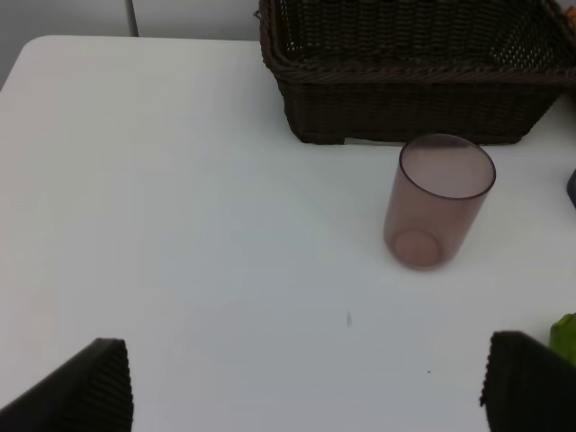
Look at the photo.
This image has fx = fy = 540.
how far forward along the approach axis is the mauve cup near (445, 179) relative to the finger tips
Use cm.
It's 30.0 cm.
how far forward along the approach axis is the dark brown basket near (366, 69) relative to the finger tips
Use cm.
It's 36.8 cm.
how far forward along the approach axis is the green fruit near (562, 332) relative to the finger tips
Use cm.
It's 22.0 cm.
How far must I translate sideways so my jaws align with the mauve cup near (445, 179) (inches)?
Estimate: 4.6 in to the right.
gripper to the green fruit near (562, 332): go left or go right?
For the green fruit near (562, 332), it's right.
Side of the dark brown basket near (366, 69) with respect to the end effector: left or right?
That's right.
